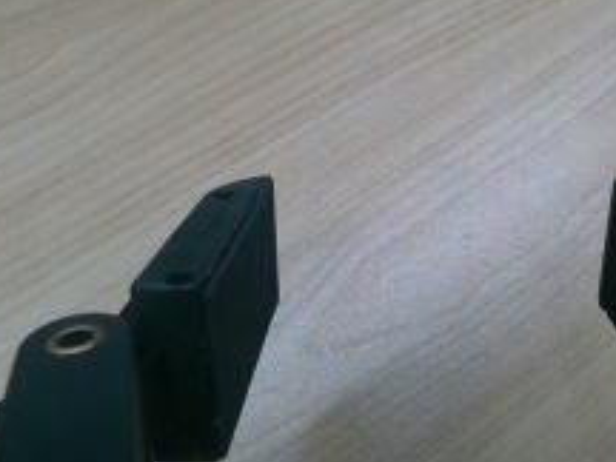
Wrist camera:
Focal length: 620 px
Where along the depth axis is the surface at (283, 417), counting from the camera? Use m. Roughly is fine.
0.13 metres from the camera.
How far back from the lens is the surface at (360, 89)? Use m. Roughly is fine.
I'd estimate 0.17 metres.
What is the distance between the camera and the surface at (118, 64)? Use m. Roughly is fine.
Estimated at 0.19 metres.
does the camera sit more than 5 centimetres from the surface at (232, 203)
Yes.
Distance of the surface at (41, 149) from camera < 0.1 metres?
No.
